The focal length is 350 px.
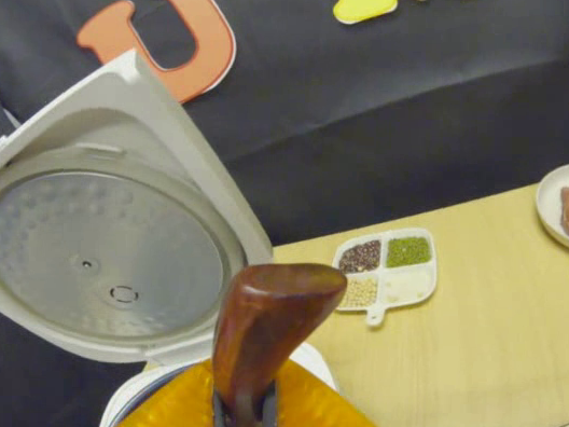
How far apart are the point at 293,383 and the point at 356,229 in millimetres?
569

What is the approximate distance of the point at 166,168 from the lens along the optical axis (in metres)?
0.159

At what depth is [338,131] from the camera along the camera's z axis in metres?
0.584

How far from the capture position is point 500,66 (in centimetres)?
46.2

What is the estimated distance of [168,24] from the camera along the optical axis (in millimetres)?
523

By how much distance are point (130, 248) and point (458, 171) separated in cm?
57.5

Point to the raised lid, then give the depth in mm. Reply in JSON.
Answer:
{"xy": [91, 231], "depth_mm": 173}

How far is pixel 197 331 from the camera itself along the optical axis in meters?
0.249

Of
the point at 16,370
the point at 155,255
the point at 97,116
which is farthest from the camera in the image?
the point at 16,370

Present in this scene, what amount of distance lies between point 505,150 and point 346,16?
0.382m

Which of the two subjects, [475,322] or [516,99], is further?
[516,99]

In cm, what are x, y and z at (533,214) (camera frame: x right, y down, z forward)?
(39.6, -0.2, 44.2)

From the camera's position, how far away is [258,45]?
533 millimetres

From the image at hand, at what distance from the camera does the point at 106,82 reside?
0.119 metres

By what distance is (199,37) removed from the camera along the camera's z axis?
21.02 inches

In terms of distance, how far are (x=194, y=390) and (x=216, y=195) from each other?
10.4 centimetres

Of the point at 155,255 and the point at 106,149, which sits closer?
the point at 106,149

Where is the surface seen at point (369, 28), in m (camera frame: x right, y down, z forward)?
(0.152, -0.346, 0.490)
